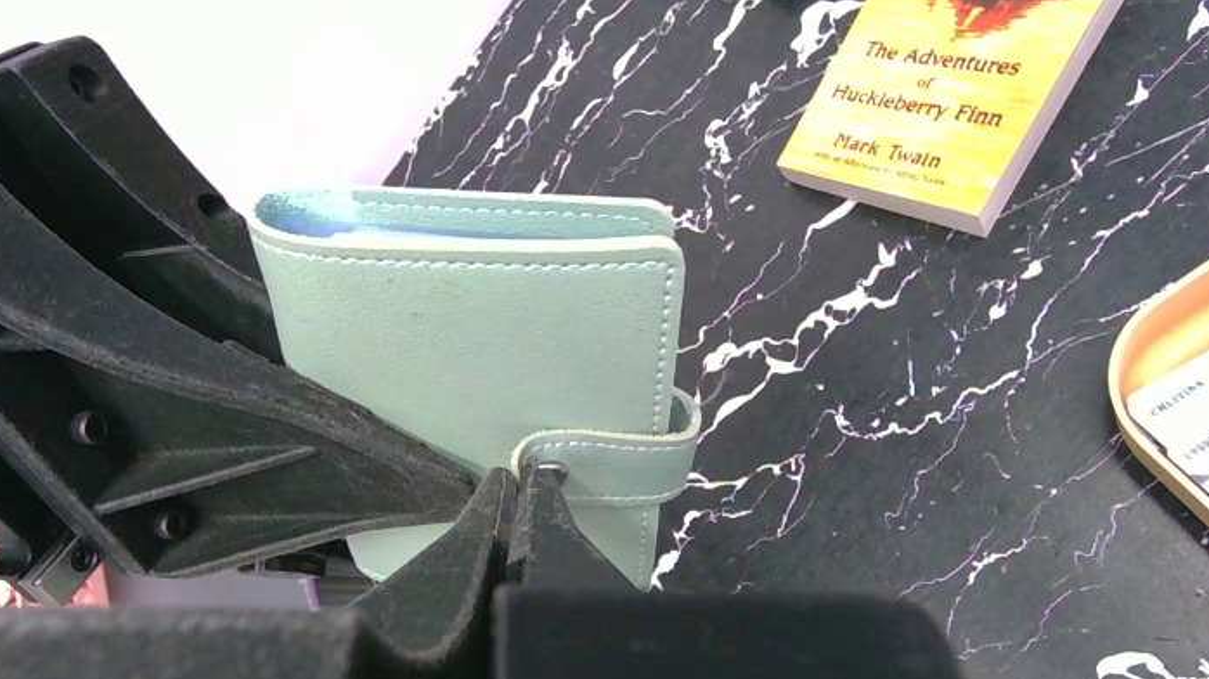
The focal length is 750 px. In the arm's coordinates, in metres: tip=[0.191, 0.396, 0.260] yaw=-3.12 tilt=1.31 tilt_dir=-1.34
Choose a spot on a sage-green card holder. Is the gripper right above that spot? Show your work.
Sage-green card holder: at (477, 307)
Spot straight below the gripper: (873, 584)
Error right in the image: about 0.015 m, after correcting for the viewing angle (in raw pixels, the point is left of the landing spot)
Error up in the image: about 0.024 m
Image right, in the arm's axes = (cos(yaw), sin(yaw)) = (cos(-3.12), sin(-3.12)) = (-1.000, -0.022)
Image up, in the arm's axes = (-sin(yaw), cos(yaw)) = (0.022, -1.000)
Move = error right * image right + error up * image up = 0.015 * (-1.000, -0.022) + 0.024 * (0.022, -1.000) = (-0.014, -0.024) m
Goal = tip + move = (0.191, 0.396) + (-0.014, -0.024) = (0.177, 0.372) m
Distance to move = sqrt((-0.014)^2 + (-0.024)^2) = 0.028 m
Lined up (within 0.02 m)? 0.028 >= 0.02, so no
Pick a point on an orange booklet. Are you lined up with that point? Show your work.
Orange booklet: at (967, 49)
Spot straight below the gripper: (873, 584)
Error right in the image: about 0.086 m
Error up in the image: about 0.229 m
Image right, in the arm's axes = (cos(yaw), sin(yaw)) = (cos(-3.12), sin(-3.12)) = (-1.000, -0.022)
Image up, in the arm's axes = (-sin(yaw), cos(yaw)) = (0.022, -1.000)
Move = error right * image right + error up * image up = 0.086 * (-1.000, -0.022) + 0.229 * (0.022, -1.000) = (-0.081, -0.231) m
Goal = tip + move = (0.191, 0.396) + (-0.081, -0.231) = (0.110, 0.165) m
Distance to move = sqrt((-0.081)^2 + (-0.231)^2) = 0.245 m
Lined up (within 0.02 m)? 0.245 >= 0.02, so no
